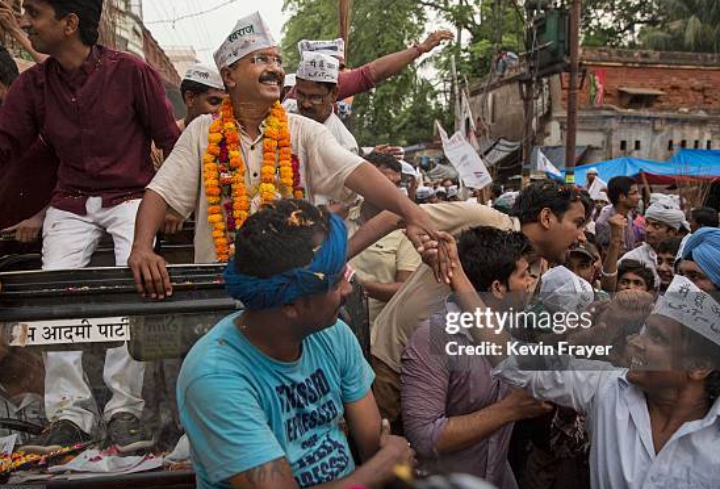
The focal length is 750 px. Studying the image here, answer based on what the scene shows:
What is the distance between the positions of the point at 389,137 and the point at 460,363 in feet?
113

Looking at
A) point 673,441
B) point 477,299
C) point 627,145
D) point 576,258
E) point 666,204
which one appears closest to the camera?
point 673,441

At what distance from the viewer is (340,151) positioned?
316 cm

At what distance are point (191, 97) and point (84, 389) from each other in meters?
2.73

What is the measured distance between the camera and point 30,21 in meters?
3.31

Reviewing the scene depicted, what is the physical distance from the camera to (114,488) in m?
2.49

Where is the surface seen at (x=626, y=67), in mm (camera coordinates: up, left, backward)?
(5389, -8112, -22980)

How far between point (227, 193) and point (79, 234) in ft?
2.46

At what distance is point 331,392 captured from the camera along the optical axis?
220cm

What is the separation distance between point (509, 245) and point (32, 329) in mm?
1750

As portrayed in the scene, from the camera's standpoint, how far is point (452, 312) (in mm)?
2792

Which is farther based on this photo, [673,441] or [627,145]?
[627,145]

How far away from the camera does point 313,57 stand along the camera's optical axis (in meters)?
4.60

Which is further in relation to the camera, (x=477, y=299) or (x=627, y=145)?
(x=627, y=145)

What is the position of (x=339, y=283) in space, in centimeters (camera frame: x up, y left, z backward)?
(-11, 6, -207)

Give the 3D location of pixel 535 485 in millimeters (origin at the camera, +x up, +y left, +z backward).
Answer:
(-928, -675, -2909)

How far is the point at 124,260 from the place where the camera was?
11.3 feet

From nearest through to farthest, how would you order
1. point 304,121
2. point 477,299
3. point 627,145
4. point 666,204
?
point 477,299, point 304,121, point 666,204, point 627,145

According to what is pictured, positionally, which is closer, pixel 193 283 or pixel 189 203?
pixel 193 283

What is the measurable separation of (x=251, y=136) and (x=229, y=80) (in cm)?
27

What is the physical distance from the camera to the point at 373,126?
3628 centimetres

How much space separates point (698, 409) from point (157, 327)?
5.85 feet

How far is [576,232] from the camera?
148 inches
